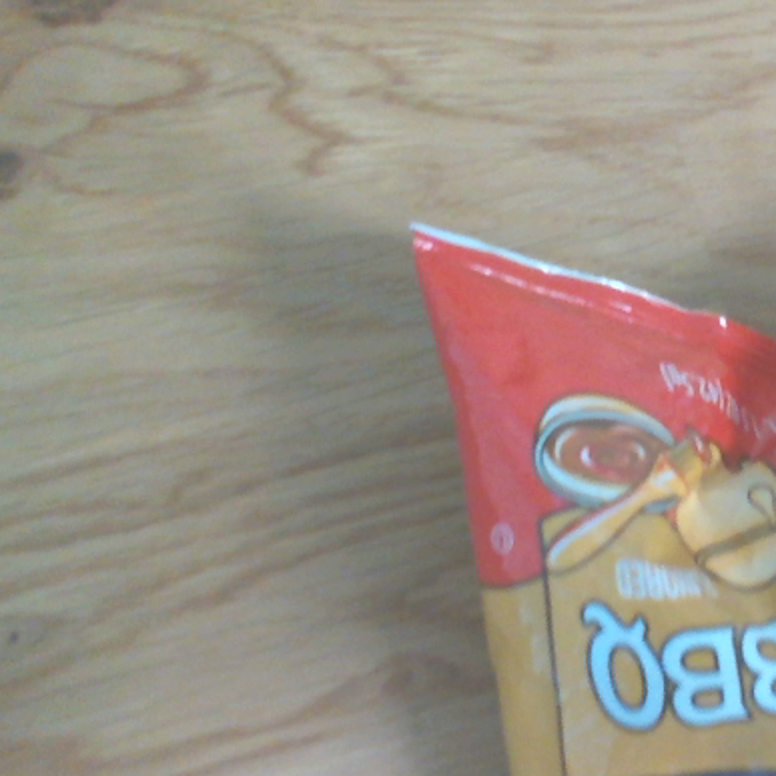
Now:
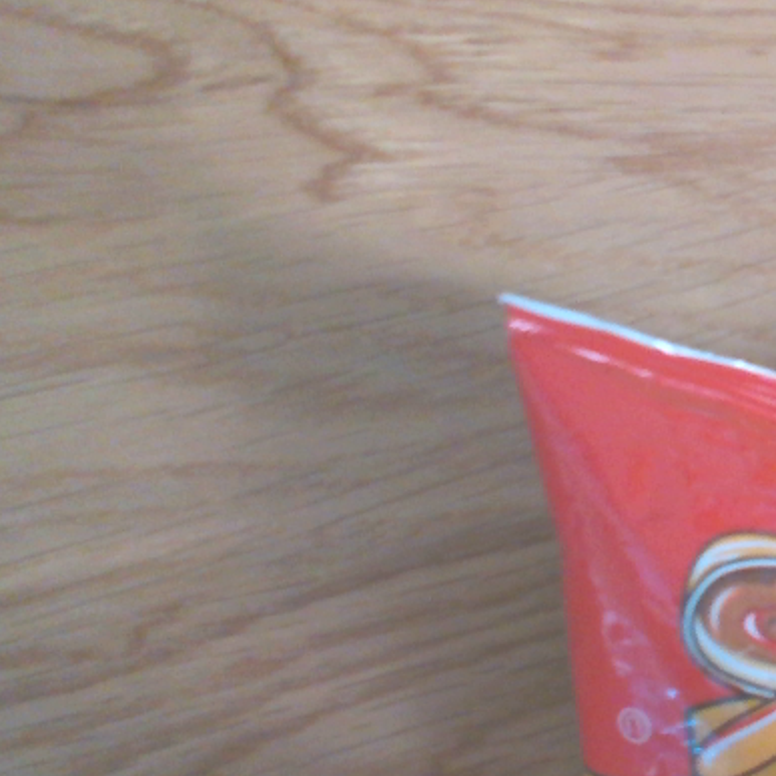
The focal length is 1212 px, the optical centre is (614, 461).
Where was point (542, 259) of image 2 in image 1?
[479, 217]
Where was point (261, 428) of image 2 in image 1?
[265, 343]
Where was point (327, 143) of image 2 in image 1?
[313, 132]
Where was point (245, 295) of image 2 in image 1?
[251, 246]
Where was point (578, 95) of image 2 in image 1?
[507, 91]
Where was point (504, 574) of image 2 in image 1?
[452, 454]
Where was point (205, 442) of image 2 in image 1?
[223, 353]
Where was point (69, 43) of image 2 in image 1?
[118, 62]
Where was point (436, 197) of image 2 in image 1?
[395, 171]
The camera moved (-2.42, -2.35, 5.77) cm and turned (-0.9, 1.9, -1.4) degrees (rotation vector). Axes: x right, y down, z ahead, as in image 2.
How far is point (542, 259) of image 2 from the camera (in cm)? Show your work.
Match in image 1: (479, 217)
Lens distortion: small
Without the rotation = (479, 217) rotated by (0.9, -1.9, 1.4) degrees = (444, 192)
Shift in x = 444 - 542 = -98 px
Pixels from centre = 444 - 614 = -170 px
Depth = (focal length * move right - pixels from centre * move ahead) / shift = (1212 * (-2.42) - (-170) * 5.77) / (-98) = (-2933.04 - (-980.9)) / (-98) = -1952.14 / (-98) = 19.9 cm
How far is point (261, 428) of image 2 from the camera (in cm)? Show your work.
Match in image 1: (265, 343)
Lens distortion: small
Without the rotation = (265, 343) rotated by (0.9, -1.9, 1.4) degrees = (224, 313)
Shift in y = 313 - 428 = -115 px
Pixels from centre = 313 - 461 = -148 px
Depth = (focal length * move down - pixels from centre * move ahead) / shift = (1212 * (-2.35) - (-148) * 5.77) / (-115) = (-2848.2 - (-853.96)) / (-115) = -1994.24 / (-115) = 17.3 cm
